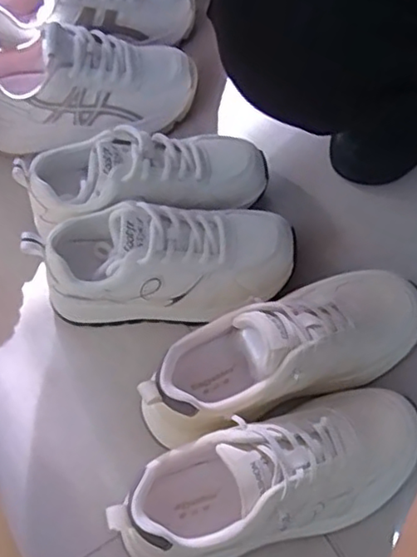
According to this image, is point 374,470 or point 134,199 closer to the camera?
point 374,470

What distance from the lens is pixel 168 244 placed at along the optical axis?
518mm

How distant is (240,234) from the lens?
0.54 m

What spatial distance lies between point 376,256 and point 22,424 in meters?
0.36

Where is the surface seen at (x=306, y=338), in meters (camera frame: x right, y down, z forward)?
(0.073, 0.046, 0.459)

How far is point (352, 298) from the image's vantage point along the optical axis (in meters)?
0.50

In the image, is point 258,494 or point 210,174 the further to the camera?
point 210,174

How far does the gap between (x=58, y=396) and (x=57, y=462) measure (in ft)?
0.20

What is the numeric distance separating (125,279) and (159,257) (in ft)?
0.11

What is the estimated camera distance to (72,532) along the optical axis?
1.626ft

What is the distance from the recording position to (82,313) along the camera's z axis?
580 mm

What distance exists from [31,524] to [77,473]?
5.6 cm

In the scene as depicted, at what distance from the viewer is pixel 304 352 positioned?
44.7 cm

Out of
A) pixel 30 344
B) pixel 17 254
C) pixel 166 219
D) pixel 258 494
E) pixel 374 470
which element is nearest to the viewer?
pixel 258 494

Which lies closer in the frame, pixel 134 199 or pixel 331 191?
pixel 134 199

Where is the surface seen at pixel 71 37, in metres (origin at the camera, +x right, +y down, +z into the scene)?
(-0.132, -0.228, 0.591)

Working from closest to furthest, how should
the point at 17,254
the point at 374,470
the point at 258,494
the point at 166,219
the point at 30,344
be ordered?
the point at 258,494
the point at 374,470
the point at 166,219
the point at 30,344
the point at 17,254

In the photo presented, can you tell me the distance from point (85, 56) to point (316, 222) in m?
0.27

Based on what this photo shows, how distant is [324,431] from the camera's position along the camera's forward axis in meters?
0.45

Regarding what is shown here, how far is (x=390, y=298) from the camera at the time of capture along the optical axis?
0.50 m

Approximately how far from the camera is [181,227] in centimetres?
52.7

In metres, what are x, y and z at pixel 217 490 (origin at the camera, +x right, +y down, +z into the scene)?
(0.007, 0.170, 0.476)

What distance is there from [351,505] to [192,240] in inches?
9.82
